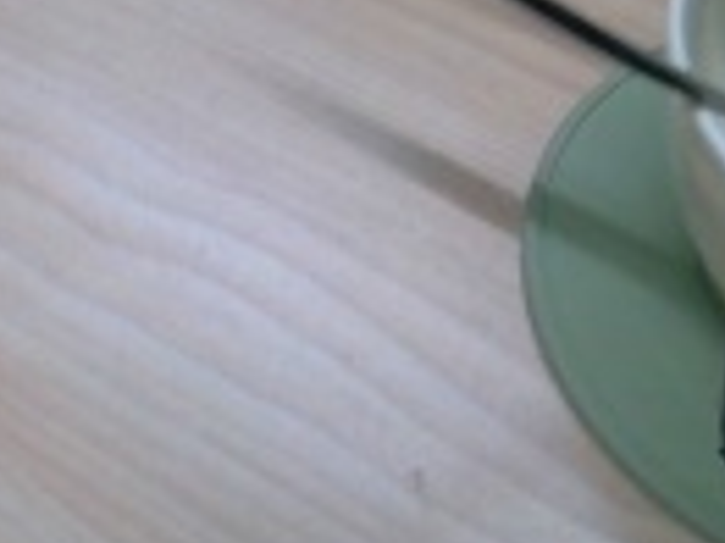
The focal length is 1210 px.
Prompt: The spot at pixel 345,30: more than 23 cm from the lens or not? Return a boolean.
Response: True

